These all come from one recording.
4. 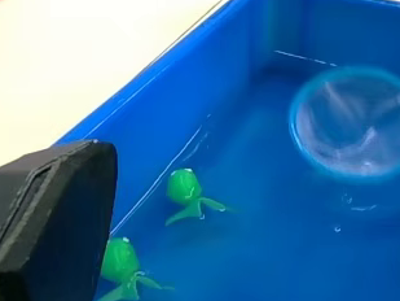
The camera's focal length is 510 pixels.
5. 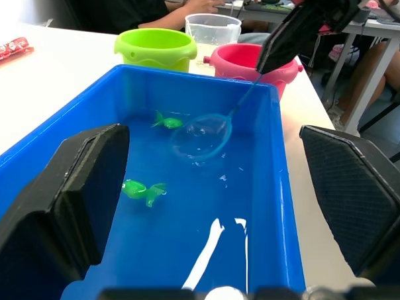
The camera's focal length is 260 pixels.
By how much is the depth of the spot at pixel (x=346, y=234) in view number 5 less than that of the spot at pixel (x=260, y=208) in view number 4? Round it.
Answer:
19 centimetres
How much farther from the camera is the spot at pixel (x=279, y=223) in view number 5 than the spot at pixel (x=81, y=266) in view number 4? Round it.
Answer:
7 centimetres
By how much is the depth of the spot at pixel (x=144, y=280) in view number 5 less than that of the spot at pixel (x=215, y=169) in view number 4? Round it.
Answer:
11 centimetres
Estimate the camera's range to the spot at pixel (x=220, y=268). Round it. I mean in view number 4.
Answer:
23 centimetres
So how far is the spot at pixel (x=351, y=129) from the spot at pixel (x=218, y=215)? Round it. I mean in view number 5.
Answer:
132 centimetres
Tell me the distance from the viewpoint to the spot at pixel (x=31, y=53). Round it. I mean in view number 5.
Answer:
56 centimetres
